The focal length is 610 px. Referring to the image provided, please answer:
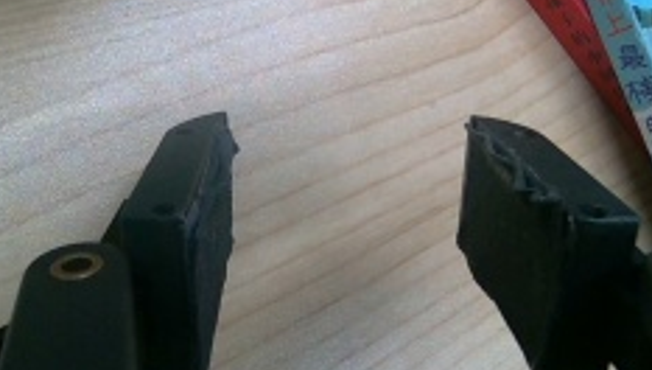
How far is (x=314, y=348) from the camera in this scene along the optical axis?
4.46 inches

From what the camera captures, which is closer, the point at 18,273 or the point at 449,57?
the point at 18,273

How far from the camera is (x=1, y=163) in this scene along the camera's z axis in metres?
0.093

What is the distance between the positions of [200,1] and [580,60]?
0.099 metres

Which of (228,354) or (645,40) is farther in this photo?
(645,40)

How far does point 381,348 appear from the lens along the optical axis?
12.0cm

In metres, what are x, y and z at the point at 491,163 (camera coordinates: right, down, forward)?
(0.025, -0.003, 0.094)

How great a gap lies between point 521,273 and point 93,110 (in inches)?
2.85

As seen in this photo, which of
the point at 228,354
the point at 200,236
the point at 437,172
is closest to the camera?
the point at 200,236

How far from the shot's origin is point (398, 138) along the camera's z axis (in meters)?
0.129

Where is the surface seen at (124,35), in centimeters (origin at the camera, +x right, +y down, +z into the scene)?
(-3.6, -2.7, 10.5)

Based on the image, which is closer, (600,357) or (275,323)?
(600,357)

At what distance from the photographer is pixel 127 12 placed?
0.106m

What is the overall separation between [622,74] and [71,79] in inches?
4.81

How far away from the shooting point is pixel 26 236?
0.093m

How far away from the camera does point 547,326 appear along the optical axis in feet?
0.260

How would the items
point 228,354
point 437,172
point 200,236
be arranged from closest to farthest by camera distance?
point 200,236 < point 228,354 < point 437,172

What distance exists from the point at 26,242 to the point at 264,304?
0.042m

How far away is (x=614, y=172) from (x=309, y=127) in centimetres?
8.6

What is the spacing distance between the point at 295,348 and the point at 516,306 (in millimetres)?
42

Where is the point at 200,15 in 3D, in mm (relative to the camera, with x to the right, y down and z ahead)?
(-24, -32, 113)

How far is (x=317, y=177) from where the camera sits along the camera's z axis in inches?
4.68

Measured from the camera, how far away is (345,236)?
0.393 feet
